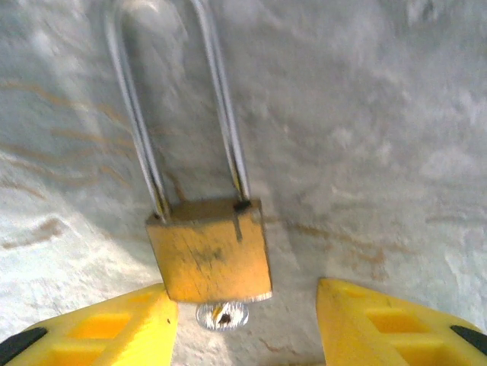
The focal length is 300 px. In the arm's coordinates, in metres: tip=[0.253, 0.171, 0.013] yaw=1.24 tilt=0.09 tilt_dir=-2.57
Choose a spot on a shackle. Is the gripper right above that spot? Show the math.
Shackle: pixel (114, 14)
Where the gripper would land: (247, 296)
Offset right in the picture ≈ -0.028 m
Offset up in the picture ≈ 0.078 m
Picture right, in the arm's axes = (cos(yaw), sin(yaw)) = (cos(1.24), sin(1.24)) = (0.325, 0.946)
Picture up, in the arm's axes = (-sin(yaw), cos(yaw)) = (-0.946, 0.325)
Move = offset right × picture right + offset up × picture up = -0.028 × (0.325, 0.946) + 0.078 × (-0.946, 0.325) = (-0.083, -0.001) m
New position = tip + move = (0.253, 0.171) + (-0.083, -0.001) = (0.170, 0.170) m
Length of the move = √((-0.083)² + (-0.001)²) = 0.083 m
Lined up (within 0.02 m)? 0.083 ≥ 0.02, so no
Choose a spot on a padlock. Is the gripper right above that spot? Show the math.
Padlock: pixel (208, 242)
Where the gripper would land: (247, 296)
Offset right in the picture ≈ -0.008 m
Offset up in the picture ≈ 0.028 m
Picture right, in the arm's axes = (cos(yaw), sin(yaw)) = (cos(1.24), sin(1.24)) = (0.325, 0.946)
Picture up, in the arm's axes = (-sin(yaw), cos(yaw)) = (-0.946, 0.325)
Move = offset right × picture right + offset up × picture up = -0.008 × (0.325, 0.946) + 0.028 × (-0.946, 0.325) = (-0.029, 0.002) m
New position = tip + move = (0.253, 0.171) + (-0.029, 0.002) = (0.224, 0.173) m
Length of the move = √((-0.029)² + 0.002²) = 0.029 m
Lined up (within 0.02 m)? 0.029 ≥ 0.02, so no
